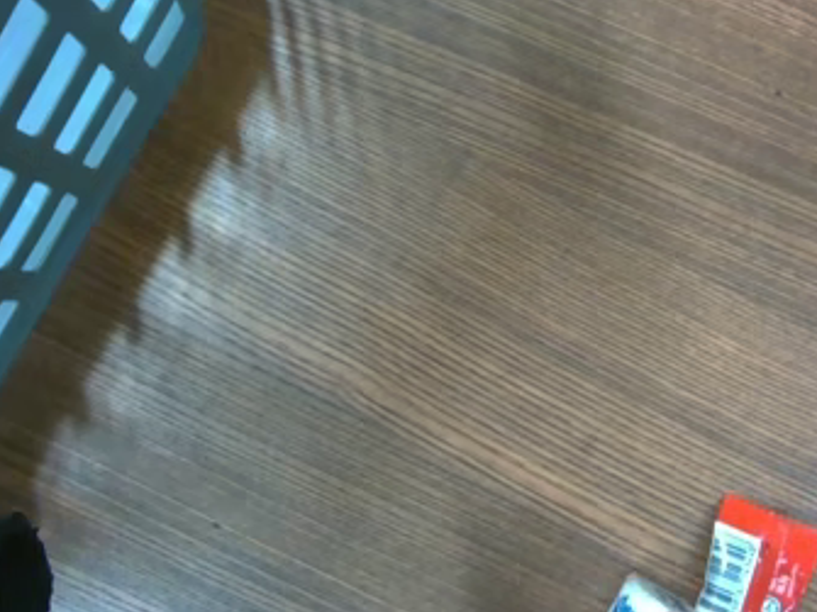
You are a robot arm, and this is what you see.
> What is the forward (approach-axis) distance from the jaw tips to the red stick packet seen at column 764, row 564?
12.8 centimetres
> is the red stick packet seen at column 764, row 564 left of the jaws
No
